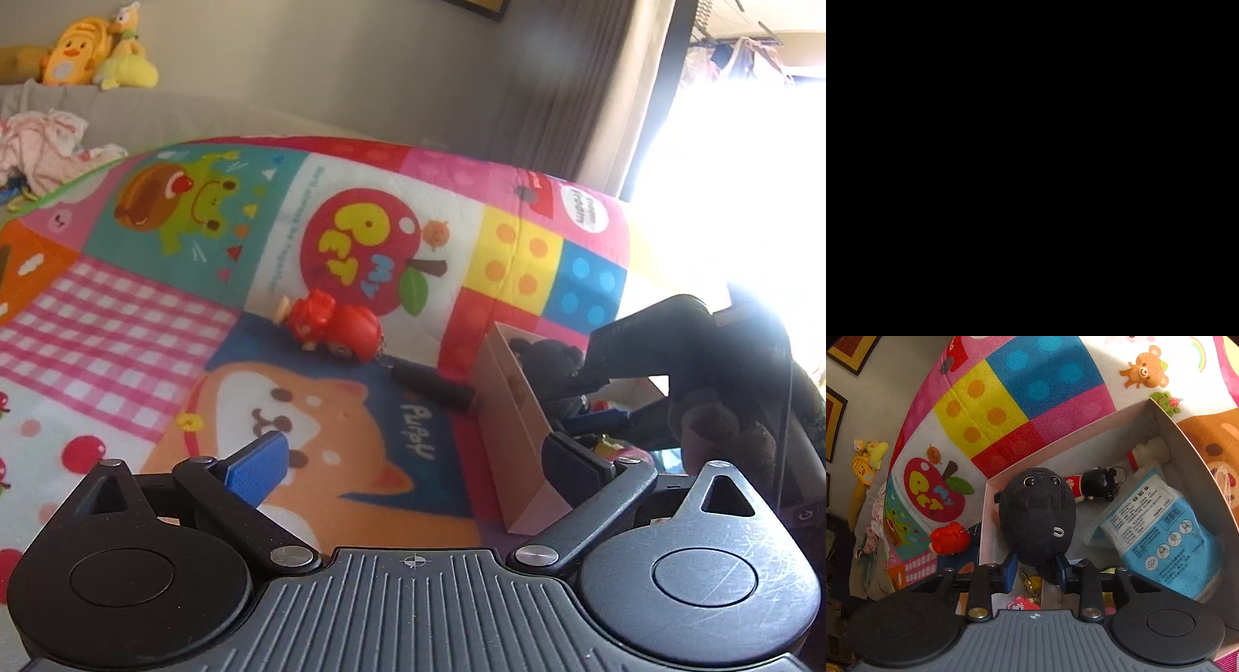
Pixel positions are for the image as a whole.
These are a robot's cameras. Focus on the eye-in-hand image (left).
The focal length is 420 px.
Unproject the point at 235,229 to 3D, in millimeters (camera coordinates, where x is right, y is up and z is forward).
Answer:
(-175, 104, 374)

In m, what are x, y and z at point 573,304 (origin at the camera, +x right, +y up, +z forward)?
(0.185, 0.037, 0.451)

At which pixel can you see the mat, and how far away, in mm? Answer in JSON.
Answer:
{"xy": [133, 329], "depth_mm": 289}

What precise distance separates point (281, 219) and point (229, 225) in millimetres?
55

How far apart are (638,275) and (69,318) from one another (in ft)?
2.031

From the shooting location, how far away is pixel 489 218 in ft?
1.413

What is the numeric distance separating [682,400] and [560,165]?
2.040 feet

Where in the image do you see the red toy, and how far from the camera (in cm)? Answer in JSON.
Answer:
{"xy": [336, 327], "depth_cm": 34.6}

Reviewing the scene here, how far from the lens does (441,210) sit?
0.419 meters

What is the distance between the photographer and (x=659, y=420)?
0.249 m

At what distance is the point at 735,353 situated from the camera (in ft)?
0.602

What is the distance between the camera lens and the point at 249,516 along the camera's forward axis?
0.236 ft

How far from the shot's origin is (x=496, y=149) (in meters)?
1.093

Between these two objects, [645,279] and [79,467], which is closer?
[79,467]

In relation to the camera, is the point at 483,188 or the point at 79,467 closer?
the point at 79,467

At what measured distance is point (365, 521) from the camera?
0.215 meters

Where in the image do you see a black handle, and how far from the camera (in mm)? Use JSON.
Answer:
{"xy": [431, 382], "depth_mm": 359}

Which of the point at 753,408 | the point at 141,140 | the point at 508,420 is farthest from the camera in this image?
the point at 141,140

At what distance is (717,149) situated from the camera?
1.580 metres

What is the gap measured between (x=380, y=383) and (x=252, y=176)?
0.250 m
